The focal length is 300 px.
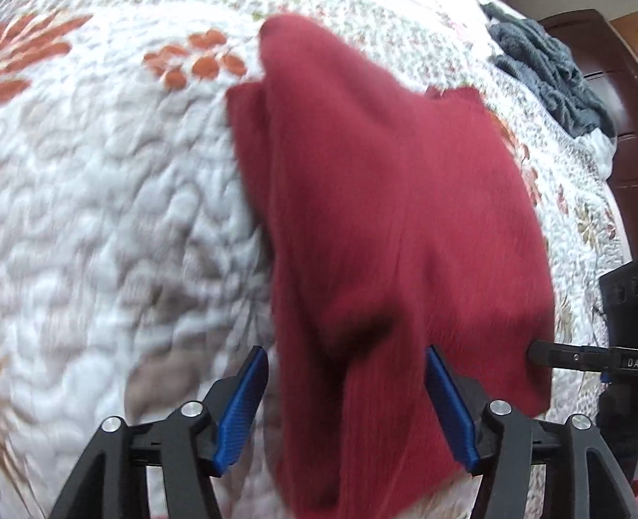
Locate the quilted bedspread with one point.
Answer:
[78, 209]

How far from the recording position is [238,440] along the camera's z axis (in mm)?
73

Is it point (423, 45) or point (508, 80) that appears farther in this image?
point (508, 80)

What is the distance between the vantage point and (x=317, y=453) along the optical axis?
0.388 feet

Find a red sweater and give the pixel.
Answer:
[392, 233]

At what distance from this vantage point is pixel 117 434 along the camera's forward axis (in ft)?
0.187

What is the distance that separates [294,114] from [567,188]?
58.4cm

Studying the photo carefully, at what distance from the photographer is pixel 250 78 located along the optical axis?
0.592 feet

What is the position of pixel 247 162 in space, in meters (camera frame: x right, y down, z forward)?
(-0.040, -0.054, 0.158)

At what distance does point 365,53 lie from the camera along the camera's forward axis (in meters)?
0.262

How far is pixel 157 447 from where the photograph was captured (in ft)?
0.194

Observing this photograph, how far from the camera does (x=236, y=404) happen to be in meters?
0.079

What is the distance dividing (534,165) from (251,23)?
425mm

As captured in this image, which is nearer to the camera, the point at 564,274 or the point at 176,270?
the point at 176,270

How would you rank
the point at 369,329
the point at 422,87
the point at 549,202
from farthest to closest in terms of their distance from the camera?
the point at 549,202 → the point at 422,87 → the point at 369,329

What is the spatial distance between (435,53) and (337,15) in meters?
0.145

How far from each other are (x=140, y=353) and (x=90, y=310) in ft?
0.105

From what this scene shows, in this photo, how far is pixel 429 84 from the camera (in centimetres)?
28.9

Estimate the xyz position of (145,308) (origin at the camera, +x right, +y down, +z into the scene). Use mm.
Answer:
(-84, 22, 124)
